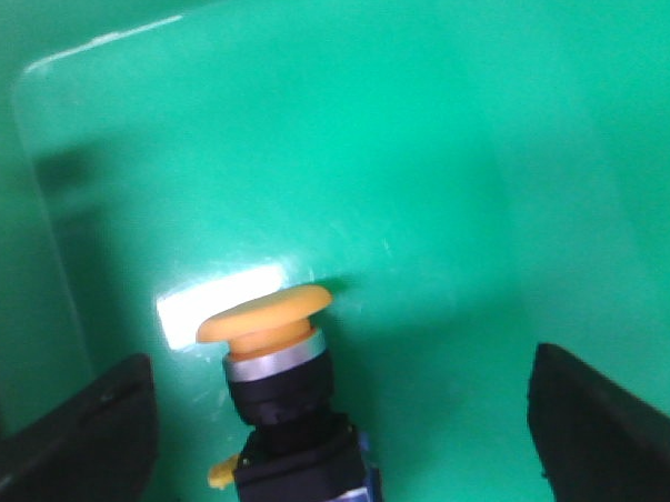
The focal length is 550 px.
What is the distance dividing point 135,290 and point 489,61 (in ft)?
0.454

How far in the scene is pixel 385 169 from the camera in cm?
18.0

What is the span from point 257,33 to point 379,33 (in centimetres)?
4.1

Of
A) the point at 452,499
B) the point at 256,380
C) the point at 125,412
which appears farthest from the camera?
the point at 452,499

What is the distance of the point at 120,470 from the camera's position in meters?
0.097

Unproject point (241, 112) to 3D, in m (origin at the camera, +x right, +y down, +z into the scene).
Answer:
(-0.031, -0.046, 0.182)

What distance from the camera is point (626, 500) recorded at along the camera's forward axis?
82 millimetres

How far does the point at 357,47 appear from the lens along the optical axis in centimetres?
18.2

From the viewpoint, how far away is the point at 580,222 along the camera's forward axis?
7.00 inches

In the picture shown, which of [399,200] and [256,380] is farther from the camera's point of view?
[399,200]

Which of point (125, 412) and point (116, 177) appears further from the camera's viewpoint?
point (116, 177)

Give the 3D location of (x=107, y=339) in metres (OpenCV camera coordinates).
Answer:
(-0.073, 0.028, 0.177)

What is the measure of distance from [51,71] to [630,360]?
0.691 ft

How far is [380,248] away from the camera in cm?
17.9

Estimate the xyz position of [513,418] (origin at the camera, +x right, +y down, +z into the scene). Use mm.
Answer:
(57, 53, 175)

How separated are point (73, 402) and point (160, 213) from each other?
97 millimetres

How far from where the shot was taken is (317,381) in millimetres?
149

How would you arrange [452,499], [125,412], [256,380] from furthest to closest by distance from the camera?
[452,499], [256,380], [125,412]

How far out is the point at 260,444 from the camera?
0.493 ft

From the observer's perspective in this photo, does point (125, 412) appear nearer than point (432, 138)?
Yes

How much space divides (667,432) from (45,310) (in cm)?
15.6

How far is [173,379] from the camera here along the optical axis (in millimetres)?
177

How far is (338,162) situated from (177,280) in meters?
0.065
